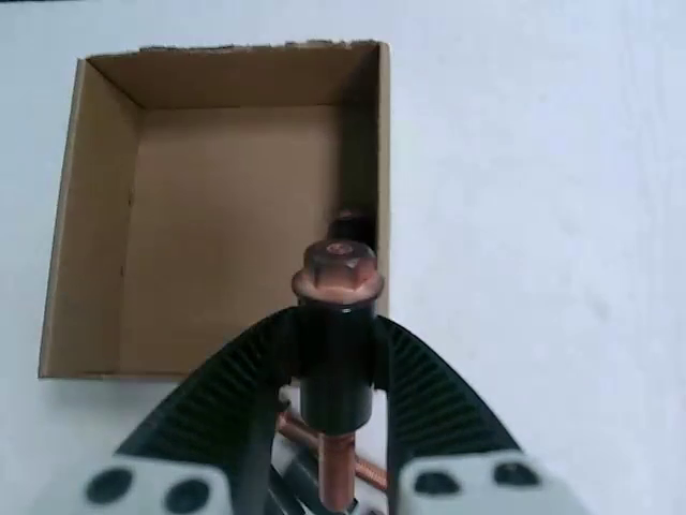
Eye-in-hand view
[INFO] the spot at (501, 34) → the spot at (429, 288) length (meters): 0.145
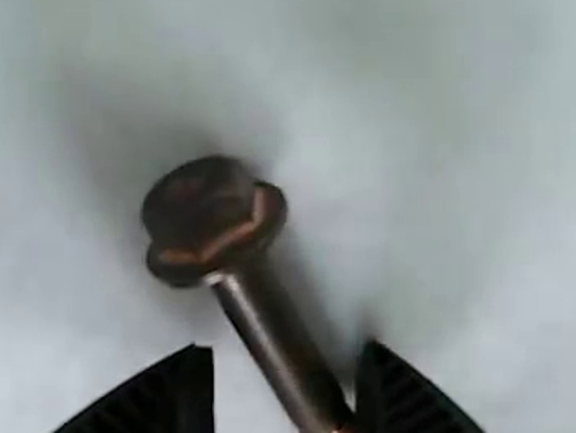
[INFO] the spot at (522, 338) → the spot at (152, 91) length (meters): 0.072
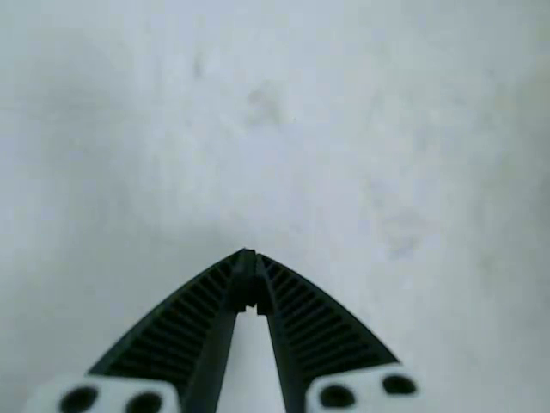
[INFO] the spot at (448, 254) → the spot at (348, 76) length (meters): 0.083
